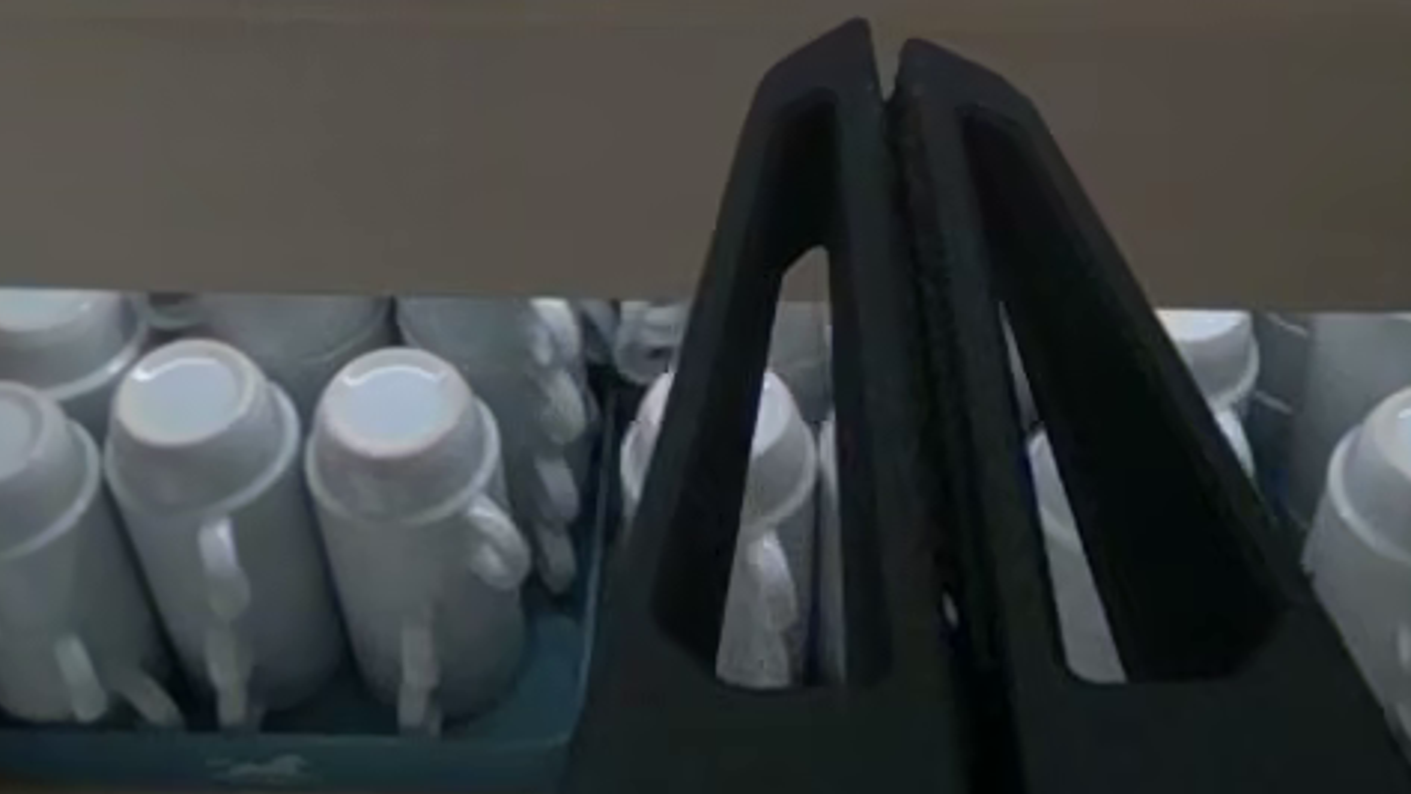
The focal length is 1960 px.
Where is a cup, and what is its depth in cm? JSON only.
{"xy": [204, 437], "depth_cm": 72.5}
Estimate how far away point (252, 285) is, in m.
0.45
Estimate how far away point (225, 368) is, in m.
0.74
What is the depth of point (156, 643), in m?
0.78
